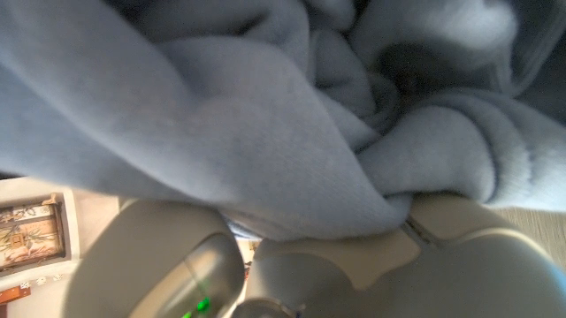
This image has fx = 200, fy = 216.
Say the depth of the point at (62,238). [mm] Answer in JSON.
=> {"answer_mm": 431}
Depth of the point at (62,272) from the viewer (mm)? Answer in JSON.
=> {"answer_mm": 427}
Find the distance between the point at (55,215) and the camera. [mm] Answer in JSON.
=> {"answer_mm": 428}
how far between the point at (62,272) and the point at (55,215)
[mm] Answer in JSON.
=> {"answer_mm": 114}
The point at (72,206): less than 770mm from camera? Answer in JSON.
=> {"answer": true}
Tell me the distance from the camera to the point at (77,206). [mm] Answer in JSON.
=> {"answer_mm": 436}
